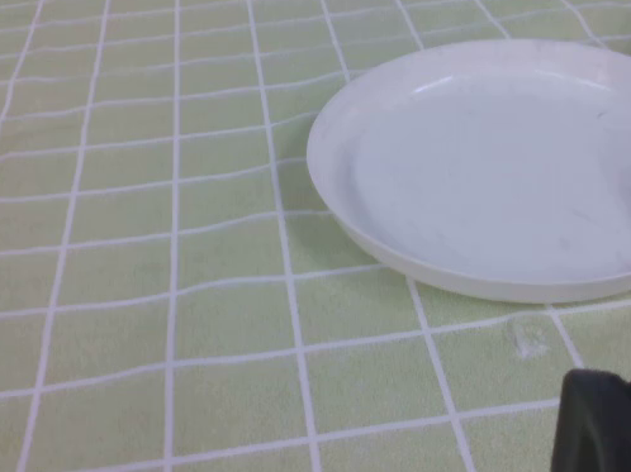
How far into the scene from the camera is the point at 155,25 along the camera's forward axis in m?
0.522

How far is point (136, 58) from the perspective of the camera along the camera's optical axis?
0.485m

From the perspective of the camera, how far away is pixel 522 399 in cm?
25.9

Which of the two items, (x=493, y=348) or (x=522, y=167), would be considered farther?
(x=522, y=167)

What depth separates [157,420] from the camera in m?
0.266

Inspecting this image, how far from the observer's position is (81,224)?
357mm

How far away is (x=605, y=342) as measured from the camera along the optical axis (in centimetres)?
27.4

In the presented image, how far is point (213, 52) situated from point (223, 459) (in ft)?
0.990

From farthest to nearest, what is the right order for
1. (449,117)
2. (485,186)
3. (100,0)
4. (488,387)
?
(100,0)
(449,117)
(485,186)
(488,387)

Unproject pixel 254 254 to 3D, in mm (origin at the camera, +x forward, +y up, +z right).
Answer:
(329, -8, -26)

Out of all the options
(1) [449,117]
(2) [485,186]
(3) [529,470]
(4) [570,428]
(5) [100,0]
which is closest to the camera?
(4) [570,428]

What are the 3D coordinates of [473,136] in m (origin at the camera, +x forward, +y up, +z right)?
(0.379, 0.049, 0.078)

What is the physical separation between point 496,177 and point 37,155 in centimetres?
23.6

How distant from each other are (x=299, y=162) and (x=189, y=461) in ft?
0.570

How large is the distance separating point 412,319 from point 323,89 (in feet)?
0.617

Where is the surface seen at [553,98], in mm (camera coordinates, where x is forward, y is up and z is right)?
(397, 71, 122)

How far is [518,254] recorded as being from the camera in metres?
0.310

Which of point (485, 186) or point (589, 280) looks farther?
point (485, 186)

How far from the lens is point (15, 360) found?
0.965 feet

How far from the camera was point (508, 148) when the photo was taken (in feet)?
1.210

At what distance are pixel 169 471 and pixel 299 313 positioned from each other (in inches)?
3.17

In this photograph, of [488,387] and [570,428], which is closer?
[570,428]

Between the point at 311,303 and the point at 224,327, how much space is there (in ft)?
0.116
